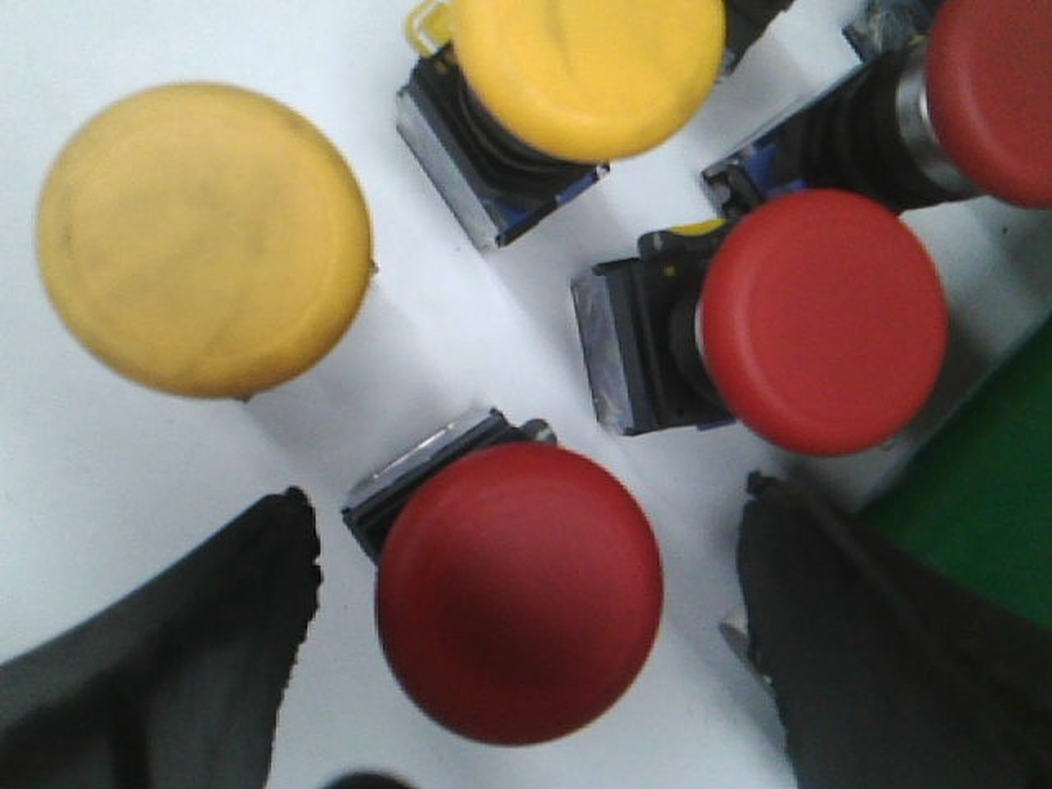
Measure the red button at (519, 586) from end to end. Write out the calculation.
Real span ≈ 3.8 cm
Endpoints: (519, 444), (519, 743)
Span in pixels = 743 - 444 = 299 px
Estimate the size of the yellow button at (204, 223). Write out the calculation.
Real span ≈ 3.8 cm
Endpoints: (204, 84), (204, 395)
Span in pixels = 395 - 84 = 311 px
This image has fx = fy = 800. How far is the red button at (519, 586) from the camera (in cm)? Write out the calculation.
Distance from the camera = focal length × real span / span in pixels = 800 × 3.8 / 299 = 10.2 cm
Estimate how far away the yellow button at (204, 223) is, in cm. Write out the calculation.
Distance from the camera = focal length × real span / span in pixels = 800 × 3.8 / 311 = 9.8 cm
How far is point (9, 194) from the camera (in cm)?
15.9
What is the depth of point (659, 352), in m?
0.151
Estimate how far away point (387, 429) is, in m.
0.176
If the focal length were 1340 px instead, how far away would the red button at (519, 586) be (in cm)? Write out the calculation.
Distance from the camera = focal length × real span / span in pixels = 1340 × 3.8 / 299 = 17.0 cm
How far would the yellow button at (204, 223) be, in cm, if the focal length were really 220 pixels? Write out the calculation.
Distance from the camera = focal length × real span / span in pixels = 220 × 3.8 / 311 = 2.7 cm
